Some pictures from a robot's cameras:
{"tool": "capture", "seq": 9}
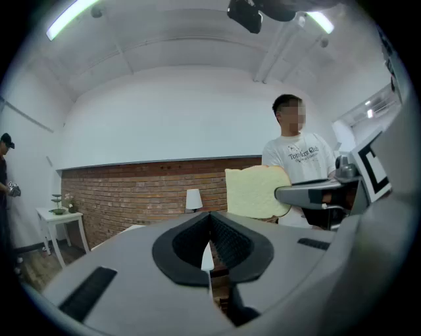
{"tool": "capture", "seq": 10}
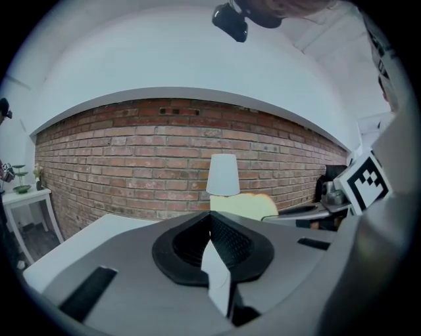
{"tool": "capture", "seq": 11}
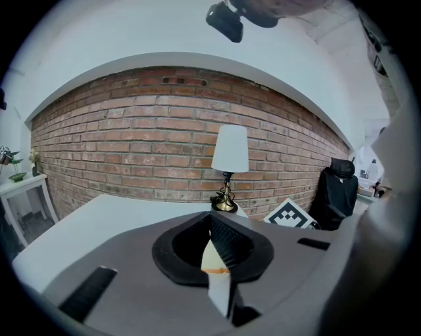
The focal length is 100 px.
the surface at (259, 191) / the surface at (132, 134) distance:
29.8 inches
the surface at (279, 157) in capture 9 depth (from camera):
19.7 inches
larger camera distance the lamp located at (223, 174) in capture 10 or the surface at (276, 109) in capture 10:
the surface at (276, 109) in capture 10
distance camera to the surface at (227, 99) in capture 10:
17.9 inches
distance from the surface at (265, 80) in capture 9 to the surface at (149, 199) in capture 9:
96.8 inches
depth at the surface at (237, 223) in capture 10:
3.1 inches
